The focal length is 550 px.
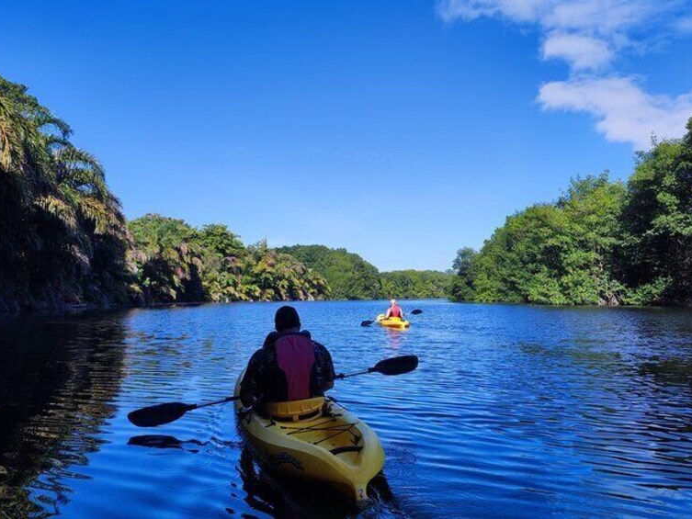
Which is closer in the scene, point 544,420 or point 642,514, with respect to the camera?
point 642,514

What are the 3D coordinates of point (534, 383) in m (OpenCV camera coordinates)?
(4.10, 2.70, 11.95)

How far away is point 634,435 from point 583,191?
7529 centimetres

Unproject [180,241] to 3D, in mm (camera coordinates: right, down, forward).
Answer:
(-22830, -2528, 76277)

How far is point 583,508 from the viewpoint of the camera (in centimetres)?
510

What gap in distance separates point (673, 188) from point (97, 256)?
4665 cm

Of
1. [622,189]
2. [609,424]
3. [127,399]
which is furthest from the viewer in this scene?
[622,189]

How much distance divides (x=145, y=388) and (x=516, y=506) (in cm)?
823

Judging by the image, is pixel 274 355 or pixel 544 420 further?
pixel 544 420

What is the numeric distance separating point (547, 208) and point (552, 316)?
4009 cm

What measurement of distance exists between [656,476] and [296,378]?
4.12 metres

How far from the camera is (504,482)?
5.82 m

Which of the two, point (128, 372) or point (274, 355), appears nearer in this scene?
point (274, 355)

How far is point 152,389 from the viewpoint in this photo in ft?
36.4

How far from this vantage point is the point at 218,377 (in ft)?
41.8

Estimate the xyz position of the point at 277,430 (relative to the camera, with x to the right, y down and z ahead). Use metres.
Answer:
(-0.76, 1.89, 6.11)

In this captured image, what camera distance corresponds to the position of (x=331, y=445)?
6060 mm

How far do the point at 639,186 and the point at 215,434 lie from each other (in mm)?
51256

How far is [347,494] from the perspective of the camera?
5.17m

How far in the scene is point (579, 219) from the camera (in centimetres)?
6338

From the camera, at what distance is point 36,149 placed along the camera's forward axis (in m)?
24.7

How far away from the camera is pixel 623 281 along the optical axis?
2353 inches

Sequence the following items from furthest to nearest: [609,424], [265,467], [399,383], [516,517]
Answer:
[399,383] > [609,424] > [265,467] > [516,517]
